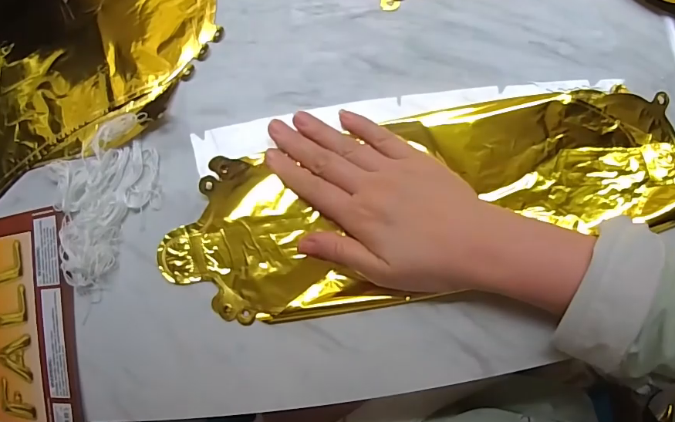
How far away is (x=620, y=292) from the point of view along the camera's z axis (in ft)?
0.820

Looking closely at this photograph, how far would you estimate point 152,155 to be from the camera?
36.6 cm

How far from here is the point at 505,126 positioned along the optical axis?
0.336 meters

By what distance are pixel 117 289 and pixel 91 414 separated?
113mm

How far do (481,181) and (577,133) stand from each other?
0.294 feet

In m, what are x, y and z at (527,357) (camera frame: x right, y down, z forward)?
(0.135, 0.105, 0.310)

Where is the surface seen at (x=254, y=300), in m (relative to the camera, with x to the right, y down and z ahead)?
(-0.061, 0.064, 0.337)

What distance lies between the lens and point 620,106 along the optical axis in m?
0.336

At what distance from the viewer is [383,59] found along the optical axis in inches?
14.36

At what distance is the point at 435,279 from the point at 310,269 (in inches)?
3.59

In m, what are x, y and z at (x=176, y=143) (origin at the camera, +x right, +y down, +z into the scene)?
(-0.131, -0.055, 0.369)

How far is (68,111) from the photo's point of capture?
0.390 m

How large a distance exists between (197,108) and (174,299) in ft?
0.499

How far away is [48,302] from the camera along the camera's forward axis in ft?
1.122

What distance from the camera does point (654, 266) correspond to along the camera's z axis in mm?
249

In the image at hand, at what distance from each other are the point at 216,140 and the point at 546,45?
28.2 cm

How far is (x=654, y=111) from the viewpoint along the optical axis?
0.329 meters
